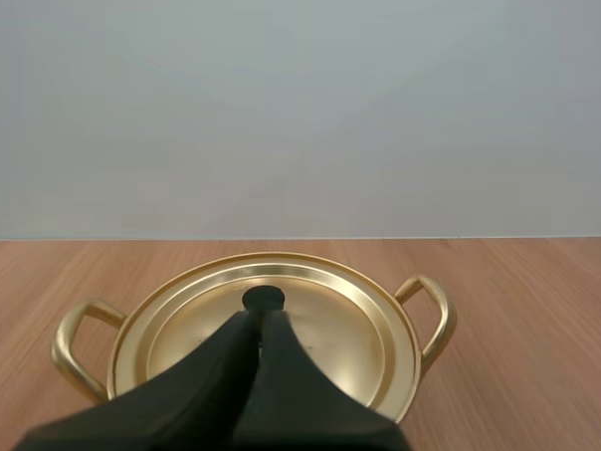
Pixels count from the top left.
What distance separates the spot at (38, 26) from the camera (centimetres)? 33.0 centimetres.
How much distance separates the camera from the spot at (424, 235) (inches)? 17.9 inches.
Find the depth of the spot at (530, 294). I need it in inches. 14.5 inches.
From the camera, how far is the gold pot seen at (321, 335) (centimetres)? 23.0 centimetres.
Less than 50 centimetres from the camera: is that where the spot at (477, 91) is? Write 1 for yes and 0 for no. 1
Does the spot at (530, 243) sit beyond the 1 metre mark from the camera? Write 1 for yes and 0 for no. 0
